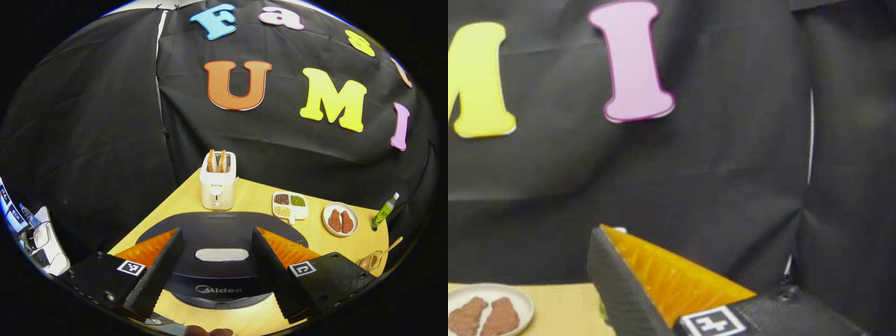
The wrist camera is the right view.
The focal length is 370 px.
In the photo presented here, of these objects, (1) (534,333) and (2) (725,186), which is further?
(2) (725,186)

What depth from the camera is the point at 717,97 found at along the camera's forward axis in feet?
2.916

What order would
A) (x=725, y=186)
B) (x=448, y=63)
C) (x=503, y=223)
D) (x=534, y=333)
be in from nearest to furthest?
(x=534, y=333) < (x=448, y=63) < (x=503, y=223) < (x=725, y=186)

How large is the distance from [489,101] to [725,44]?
605 millimetres

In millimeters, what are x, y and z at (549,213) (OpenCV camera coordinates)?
(-282, 128, 831)

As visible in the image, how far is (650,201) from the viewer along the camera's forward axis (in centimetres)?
89.9

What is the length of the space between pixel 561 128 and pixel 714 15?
19.67 inches

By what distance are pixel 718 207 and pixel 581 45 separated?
0.576 metres

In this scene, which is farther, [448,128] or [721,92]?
[721,92]

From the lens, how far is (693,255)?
38.15 inches

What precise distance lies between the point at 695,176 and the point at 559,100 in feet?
1.307

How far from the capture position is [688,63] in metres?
0.854

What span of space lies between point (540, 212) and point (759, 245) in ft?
2.053

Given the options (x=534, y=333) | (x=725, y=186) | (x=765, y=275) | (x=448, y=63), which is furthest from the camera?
(x=765, y=275)

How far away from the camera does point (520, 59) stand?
733mm

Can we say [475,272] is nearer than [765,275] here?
Yes

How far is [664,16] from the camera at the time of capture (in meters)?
0.807

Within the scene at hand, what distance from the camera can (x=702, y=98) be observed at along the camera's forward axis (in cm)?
87.9

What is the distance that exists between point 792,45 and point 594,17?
553 mm

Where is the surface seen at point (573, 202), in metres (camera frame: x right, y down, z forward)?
(-0.228, 0.094, 0.842)

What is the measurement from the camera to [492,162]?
0.760 meters

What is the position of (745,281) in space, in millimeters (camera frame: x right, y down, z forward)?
(259, 382, 1040)

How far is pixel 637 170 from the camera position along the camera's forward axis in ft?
2.853
